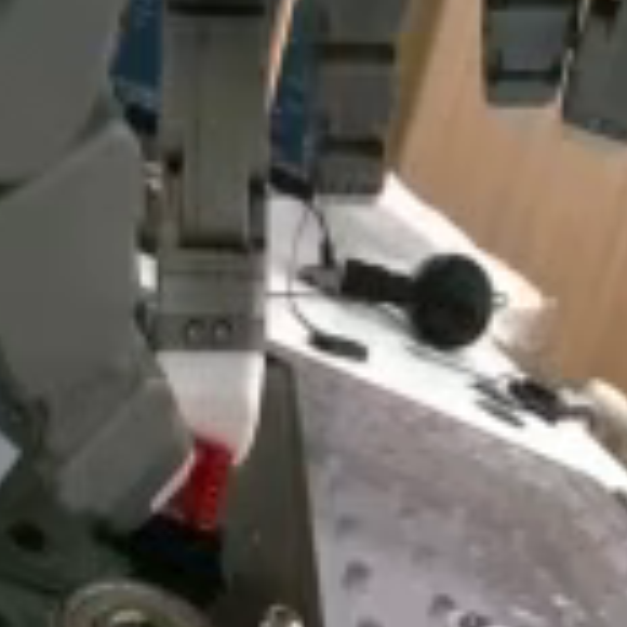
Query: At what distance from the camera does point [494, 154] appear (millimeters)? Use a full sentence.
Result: The camera is separated from point [494, 154] by 2538 millimeters.
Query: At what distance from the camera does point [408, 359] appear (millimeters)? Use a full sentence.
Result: The camera is separated from point [408, 359] by 841 millimeters.
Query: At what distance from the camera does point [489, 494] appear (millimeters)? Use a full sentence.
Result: The camera is separated from point [489, 494] by 300 millimeters.
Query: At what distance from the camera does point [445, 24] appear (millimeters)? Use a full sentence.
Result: The camera is separated from point [445, 24] by 2453 millimeters.
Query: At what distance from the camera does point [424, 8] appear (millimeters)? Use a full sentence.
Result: The camera is separated from point [424, 8] by 2603 millimeters.
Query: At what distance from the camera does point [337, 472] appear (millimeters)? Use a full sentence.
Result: The camera is separated from point [337, 472] by 251 millimeters.
